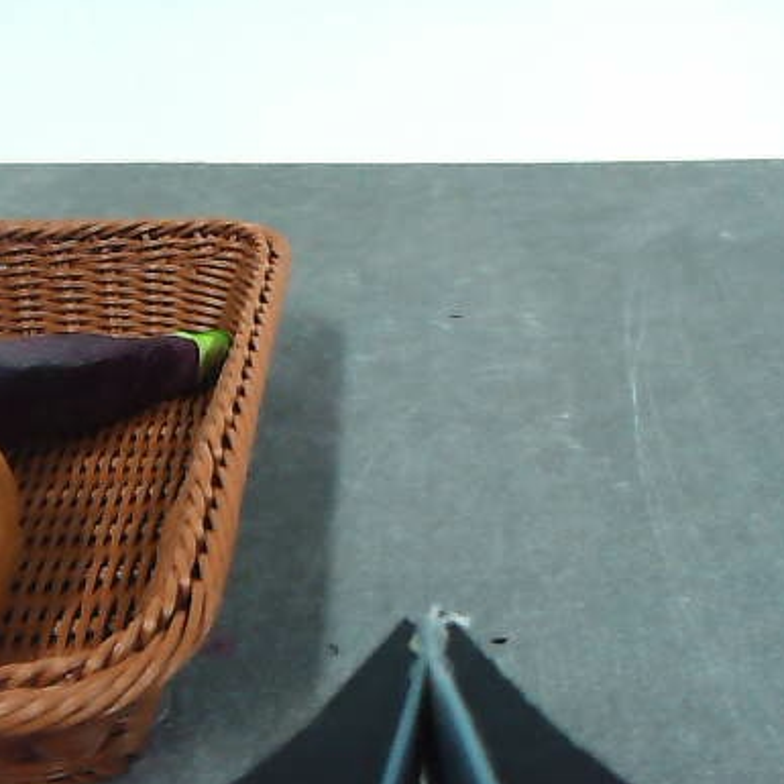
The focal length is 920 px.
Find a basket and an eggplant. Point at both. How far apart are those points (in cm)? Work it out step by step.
Basket: pixel (133, 504), depth ≈ 33.1 cm
Eggplant: pixel (29, 387), depth ≈ 31.5 cm
Offset in the image plane ≈ 5.0 cm
Depth offset = 33.1 - 31.5 = 1.6 cm
Distance = √(offset in the image plane² + depth offset²) = √(5.0² + 1.6²) = 5.2 cm
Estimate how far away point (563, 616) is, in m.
0.307
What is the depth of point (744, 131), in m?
0.721
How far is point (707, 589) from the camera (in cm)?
31.9
